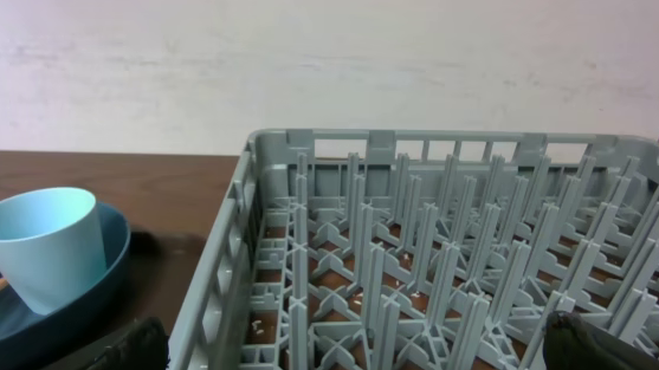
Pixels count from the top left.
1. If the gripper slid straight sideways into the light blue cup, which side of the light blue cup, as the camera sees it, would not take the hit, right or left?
Left.
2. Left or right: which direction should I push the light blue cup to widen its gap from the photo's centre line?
Left.
